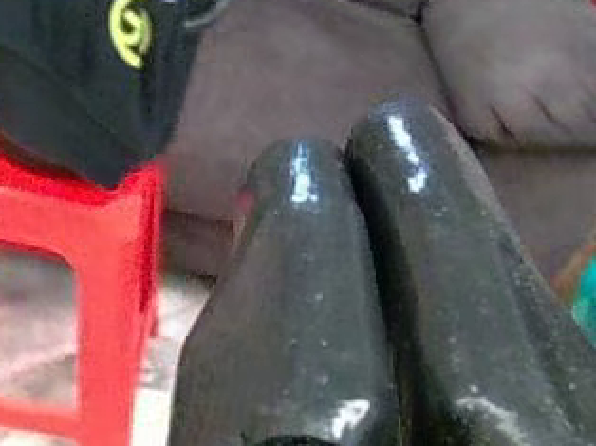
Looking at this photo, what's the depth of pixel column 515, row 73? No need to be exact. Tell me briefly.
About 106 centimeters from the camera.

Pixel column 141, row 346 and pixel column 55, row 152: distance? No need to be exact. Tell me briefly.
Around 46 centimeters.

Is pixel column 150, row 382 less than 60 centimeters from the camera? (yes/no)
No

At what distance from the camera does pixel column 141, row 346 appear? No need to be exact. Tell me briefly.
Approximately 109 centimeters.

Which is closest to the camera between pixel column 162, row 315 and pixel column 397, row 249? Tell me briefly.
Pixel column 397, row 249, it seems.

What's the camera's distance to pixel column 55, row 152? No need to be exact. Tell me briefly.
Looks like 69 centimeters.

